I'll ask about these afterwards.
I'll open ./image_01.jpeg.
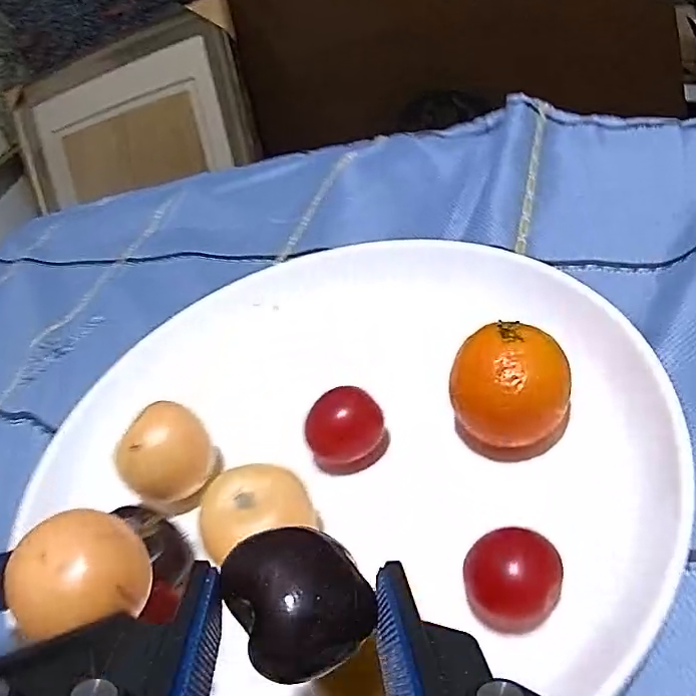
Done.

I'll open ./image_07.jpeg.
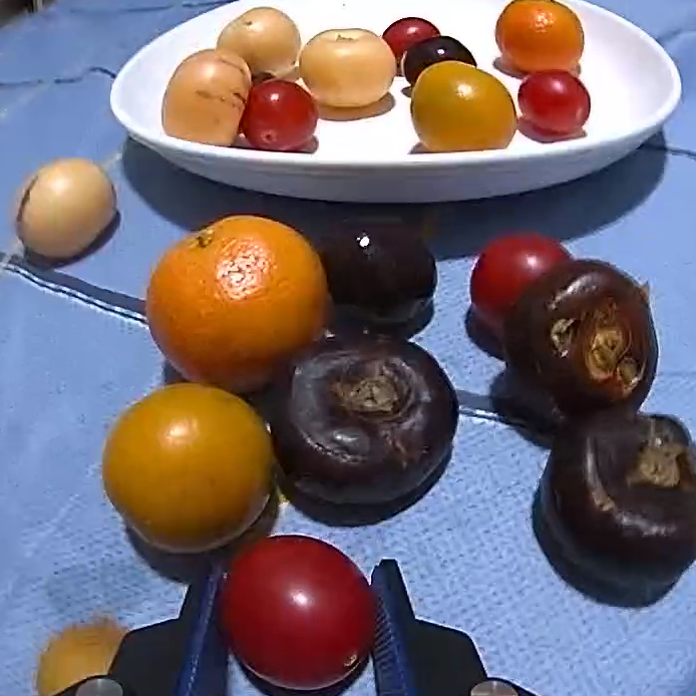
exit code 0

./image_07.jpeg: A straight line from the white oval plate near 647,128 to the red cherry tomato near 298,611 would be 0.186 m long.
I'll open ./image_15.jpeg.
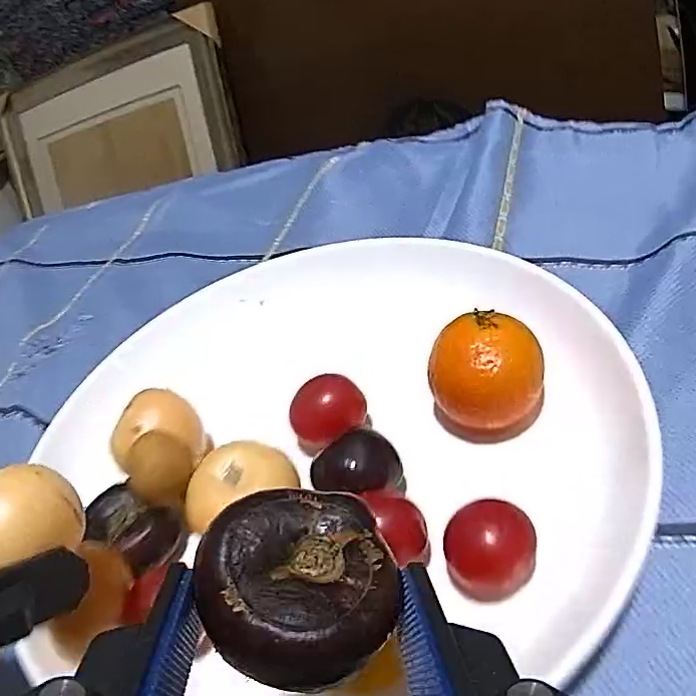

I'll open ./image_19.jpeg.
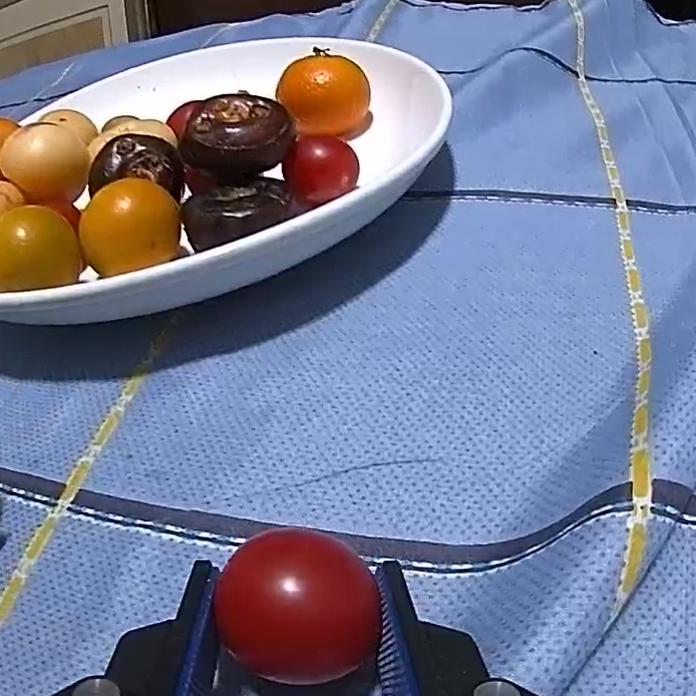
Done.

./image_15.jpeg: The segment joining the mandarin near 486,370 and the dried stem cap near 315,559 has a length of 0.128 m.
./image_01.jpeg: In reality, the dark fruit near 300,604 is 0.025 m wide.
